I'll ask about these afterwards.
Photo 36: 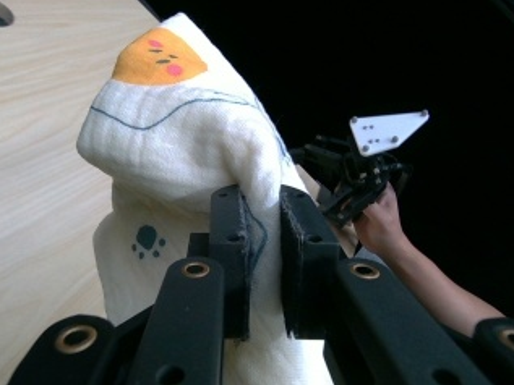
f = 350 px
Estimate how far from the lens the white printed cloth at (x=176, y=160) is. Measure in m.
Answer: 0.113 meters
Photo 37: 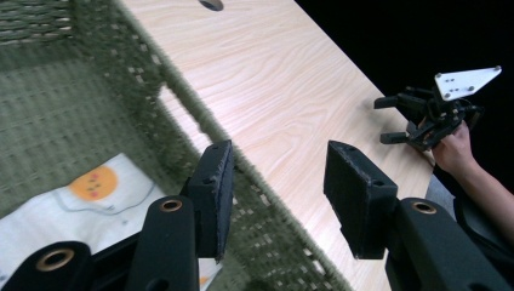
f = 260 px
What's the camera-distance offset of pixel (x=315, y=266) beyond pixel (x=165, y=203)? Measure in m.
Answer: 0.107 meters
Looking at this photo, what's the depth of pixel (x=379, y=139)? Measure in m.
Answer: 0.505 meters
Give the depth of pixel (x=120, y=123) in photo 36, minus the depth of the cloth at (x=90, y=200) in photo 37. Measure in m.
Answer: -0.099 meters
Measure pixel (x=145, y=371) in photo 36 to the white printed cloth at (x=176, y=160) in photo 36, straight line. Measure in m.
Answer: 0.075 meters
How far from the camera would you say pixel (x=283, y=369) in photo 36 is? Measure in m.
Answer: 0.093 meters
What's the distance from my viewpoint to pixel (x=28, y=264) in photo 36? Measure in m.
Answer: 0.247 meters
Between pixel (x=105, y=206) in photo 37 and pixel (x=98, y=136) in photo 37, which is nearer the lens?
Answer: Pixel (x=105, y=206) in photo 37
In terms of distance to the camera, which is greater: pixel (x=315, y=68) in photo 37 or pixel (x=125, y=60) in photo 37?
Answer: Pixel (x=315, y=68) in photo 37
